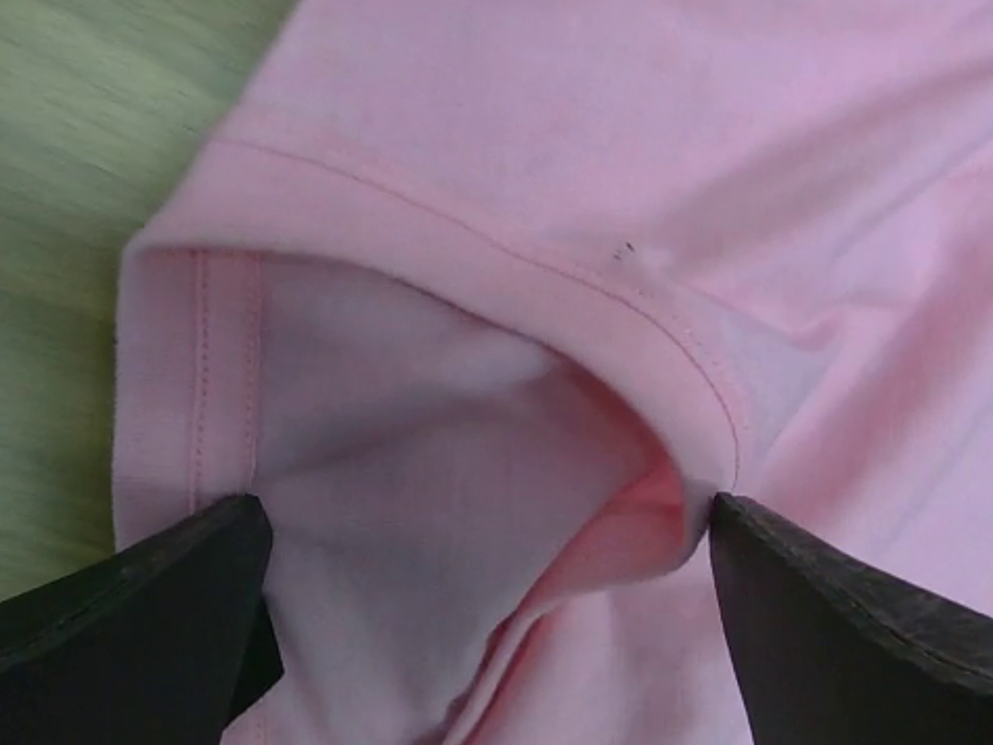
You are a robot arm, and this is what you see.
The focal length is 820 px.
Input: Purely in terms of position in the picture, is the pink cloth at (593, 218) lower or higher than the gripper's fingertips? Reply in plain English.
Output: The pink cloth at (593, 218) is higher in the picture.
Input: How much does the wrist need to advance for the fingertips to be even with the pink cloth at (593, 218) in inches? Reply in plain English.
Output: Looking down the gripper's axis, the fingertips are behind the pink cloth by 1.9 inches.
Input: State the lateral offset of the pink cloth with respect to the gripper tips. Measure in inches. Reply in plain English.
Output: Centering the tool tip on the pink cloth calls for a sideways translation of 0.8 inches to the right.
